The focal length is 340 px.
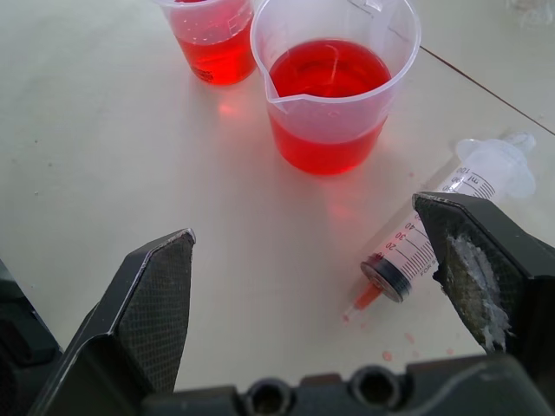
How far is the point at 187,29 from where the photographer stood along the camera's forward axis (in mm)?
251

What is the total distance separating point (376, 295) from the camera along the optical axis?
0.232 meters

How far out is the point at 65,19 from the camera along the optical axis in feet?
1.078

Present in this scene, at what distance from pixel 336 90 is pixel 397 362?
0.187m

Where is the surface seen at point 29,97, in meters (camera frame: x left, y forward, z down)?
(0.215, 0.300, -0.097)

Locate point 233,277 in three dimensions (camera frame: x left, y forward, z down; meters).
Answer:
(0.028, 0.240, 0.049)

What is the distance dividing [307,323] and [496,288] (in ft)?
0.578

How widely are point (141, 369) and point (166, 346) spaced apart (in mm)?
10

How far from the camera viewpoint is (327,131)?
20.4 centimetres

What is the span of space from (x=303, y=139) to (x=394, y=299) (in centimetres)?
11.8

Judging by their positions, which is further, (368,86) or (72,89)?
(72,89)

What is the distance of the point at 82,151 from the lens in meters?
0.281

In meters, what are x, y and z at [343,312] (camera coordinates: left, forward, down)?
(-0.047, 0.230, 0.071)

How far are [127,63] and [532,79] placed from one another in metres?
0.351

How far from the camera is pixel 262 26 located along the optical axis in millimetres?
200

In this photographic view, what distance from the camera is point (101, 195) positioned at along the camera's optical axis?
0.268m

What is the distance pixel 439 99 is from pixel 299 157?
132 millimetres

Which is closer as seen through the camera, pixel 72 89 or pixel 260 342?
pixel 260 342

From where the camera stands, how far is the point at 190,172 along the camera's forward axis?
27.1 centimetres

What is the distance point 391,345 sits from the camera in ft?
0.728
